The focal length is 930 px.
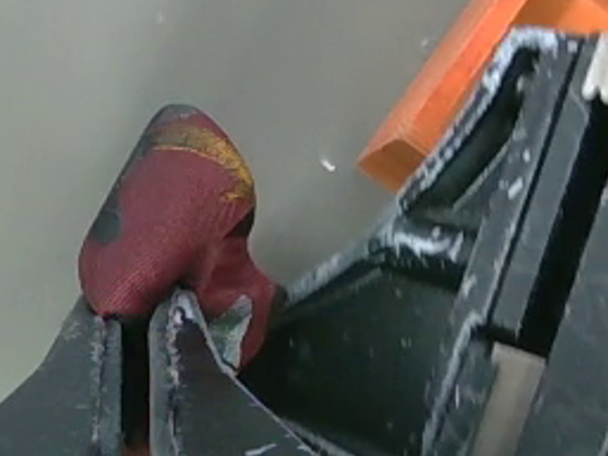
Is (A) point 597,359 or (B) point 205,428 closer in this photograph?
(B) point 205,428

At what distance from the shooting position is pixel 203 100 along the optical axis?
28.2cm

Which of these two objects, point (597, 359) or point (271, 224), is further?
point (271, 224)

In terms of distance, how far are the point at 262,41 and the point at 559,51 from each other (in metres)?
0.149

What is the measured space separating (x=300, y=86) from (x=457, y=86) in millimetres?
59

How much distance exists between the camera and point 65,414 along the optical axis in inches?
3.60

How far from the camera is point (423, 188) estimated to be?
0.528 feet

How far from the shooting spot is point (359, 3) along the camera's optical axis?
0.967 ft

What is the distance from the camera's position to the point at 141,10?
28.1 cm

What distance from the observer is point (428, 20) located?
0.980ft

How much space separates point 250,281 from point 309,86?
14.3cm

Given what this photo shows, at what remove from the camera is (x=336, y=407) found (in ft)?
0.564

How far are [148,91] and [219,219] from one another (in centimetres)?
14.7

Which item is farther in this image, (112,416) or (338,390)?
(338,390)

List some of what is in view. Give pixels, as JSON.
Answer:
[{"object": "tie", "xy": [167, 195]}]

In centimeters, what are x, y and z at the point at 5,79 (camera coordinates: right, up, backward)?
(-9.1, 4.5, -27.1)

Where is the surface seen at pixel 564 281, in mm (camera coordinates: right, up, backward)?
(38, -8, -149)

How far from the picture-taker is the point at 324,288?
0.174 m
